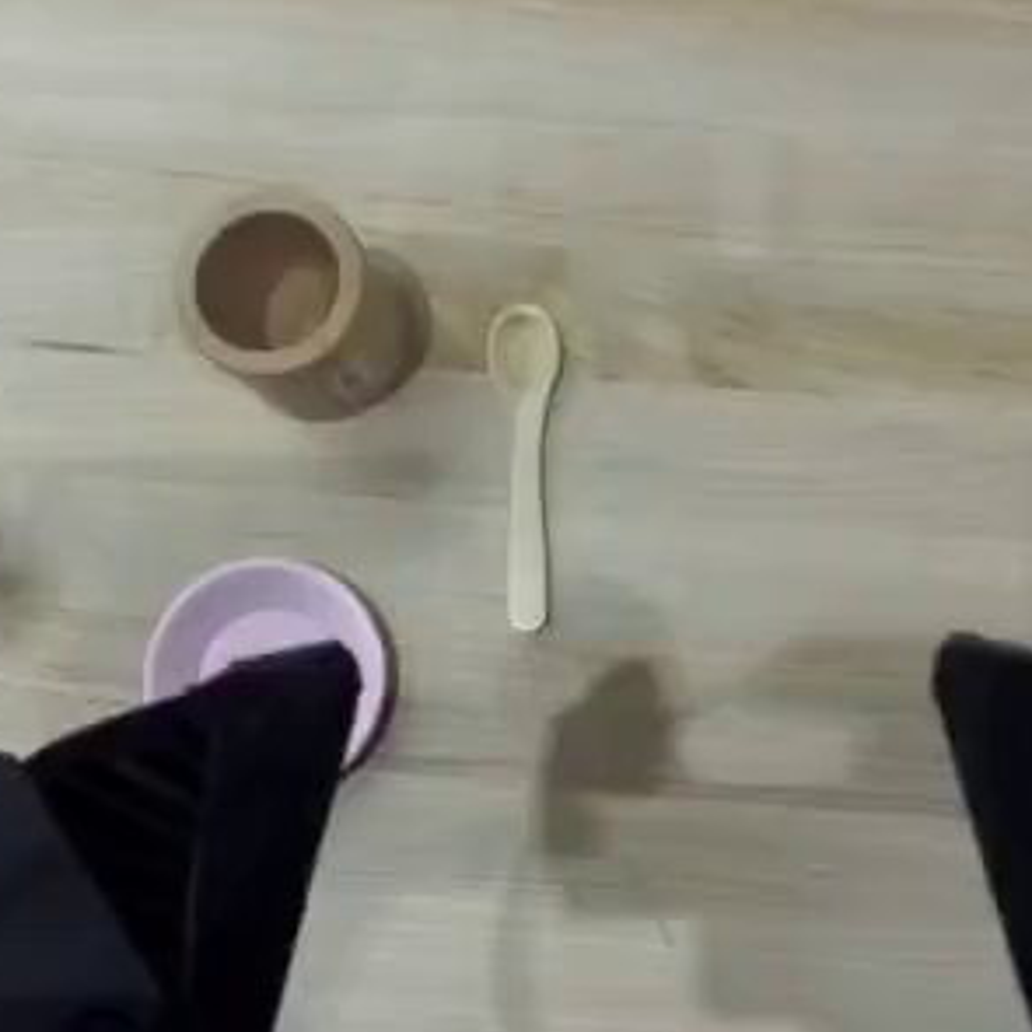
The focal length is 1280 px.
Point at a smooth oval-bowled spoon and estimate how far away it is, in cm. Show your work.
Location: (522, 334)
Edge pixels: (524, 306), (524, 631)
Apparent span = 631 - 306 = 325 px
True span ≈ 11.1 cm
Distance = focal length · true span / apparent span = 1280 · 11.1 / 325 = 43.7 cm
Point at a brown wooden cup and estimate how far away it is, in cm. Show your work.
Location: (334, 358)
Edge pixels: (205, 235), (401, 381)
Apparent span = √((401 - 205)² + (381 - 235)²) = 244 px
True span ≈ 7.5 cm
Distance = focal length · true span / apparent span = 1280 · 7.5 / 244 = 39.3 cm
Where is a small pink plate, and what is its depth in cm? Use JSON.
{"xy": [264, 603], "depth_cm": 42.3}
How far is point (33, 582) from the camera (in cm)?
43.4
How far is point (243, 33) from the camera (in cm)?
45.5
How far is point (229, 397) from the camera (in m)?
0.438
